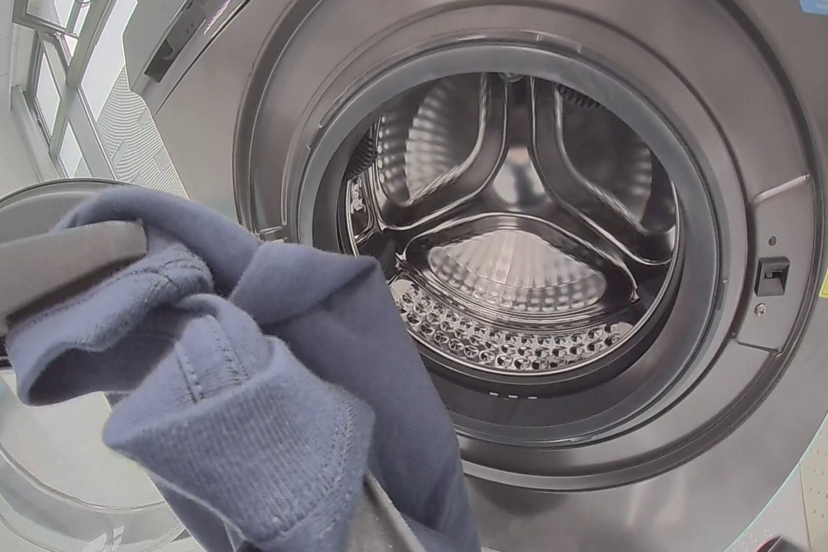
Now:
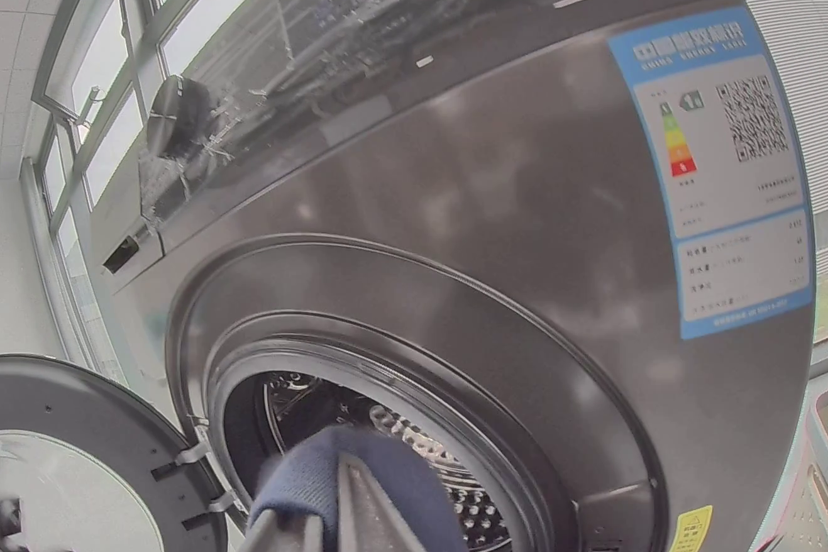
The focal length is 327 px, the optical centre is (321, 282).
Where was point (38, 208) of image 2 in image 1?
[35, 134]
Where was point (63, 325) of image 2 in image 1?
hidden
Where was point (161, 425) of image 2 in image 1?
hidden
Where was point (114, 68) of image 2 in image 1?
out of view
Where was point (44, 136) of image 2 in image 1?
[31, 59]
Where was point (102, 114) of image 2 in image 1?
[91, 16]
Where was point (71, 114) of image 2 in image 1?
[57, 27]
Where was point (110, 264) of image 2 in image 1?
[154, 72]
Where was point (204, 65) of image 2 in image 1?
out of view
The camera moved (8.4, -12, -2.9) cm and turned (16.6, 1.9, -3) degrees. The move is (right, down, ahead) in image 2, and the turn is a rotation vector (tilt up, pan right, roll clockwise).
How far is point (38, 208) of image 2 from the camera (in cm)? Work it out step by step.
In image 1: (35, 134)
Lens distortion: too large to triangulate
Depth: about 291.2 cm
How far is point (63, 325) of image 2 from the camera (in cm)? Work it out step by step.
In image 1: hidden, so can't triangulate
Depth: about 300.4 cm
